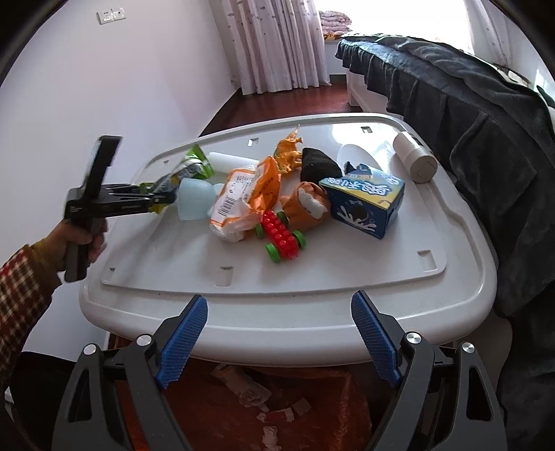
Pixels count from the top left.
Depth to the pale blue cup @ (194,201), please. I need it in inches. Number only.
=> 10.7
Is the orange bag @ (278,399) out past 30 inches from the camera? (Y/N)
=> N
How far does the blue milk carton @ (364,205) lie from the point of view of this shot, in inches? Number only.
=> 7.9
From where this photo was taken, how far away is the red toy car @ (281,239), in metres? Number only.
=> 0.217
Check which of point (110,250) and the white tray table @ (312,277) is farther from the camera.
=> point (110,250)
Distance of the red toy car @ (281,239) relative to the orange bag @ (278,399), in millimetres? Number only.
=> 401
